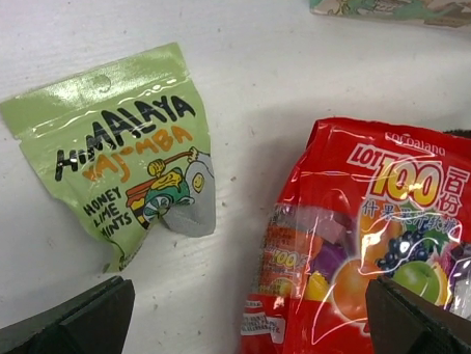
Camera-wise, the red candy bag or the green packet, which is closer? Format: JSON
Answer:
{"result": "green packet"}
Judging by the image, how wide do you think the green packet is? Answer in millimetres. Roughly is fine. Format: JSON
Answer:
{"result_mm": 83}
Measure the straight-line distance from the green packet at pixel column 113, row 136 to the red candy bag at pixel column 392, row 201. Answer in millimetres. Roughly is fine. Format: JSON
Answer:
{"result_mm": 152}
